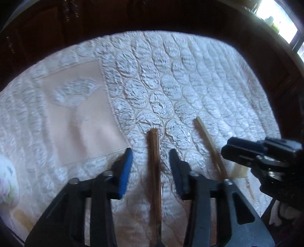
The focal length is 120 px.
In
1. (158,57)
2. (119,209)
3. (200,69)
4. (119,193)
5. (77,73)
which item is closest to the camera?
(119,193)

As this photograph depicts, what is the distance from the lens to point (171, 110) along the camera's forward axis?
0.530ft

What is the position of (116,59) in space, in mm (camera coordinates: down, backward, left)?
(-91, -142, 47)

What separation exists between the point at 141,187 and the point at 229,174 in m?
0.13

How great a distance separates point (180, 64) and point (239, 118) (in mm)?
153

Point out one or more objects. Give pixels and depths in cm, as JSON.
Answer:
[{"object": "dark chopstick", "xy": [154, 167], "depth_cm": 12.7}]

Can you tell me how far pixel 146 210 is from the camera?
106mm

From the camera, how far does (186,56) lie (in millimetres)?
181

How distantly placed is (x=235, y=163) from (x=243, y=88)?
19.6 centimetres

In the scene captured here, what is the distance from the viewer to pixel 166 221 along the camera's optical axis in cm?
10.3

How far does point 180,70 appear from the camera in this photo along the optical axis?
0.18 meters

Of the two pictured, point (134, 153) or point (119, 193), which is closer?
point (119, 193)

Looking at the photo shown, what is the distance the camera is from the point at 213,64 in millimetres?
204

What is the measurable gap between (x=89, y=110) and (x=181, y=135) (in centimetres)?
12.5

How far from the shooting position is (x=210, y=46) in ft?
0.67

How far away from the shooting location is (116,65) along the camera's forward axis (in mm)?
144

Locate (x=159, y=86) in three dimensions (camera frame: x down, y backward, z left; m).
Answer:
(-0.056, -0.166, -0.014)

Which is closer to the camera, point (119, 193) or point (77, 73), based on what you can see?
point (119, 193)
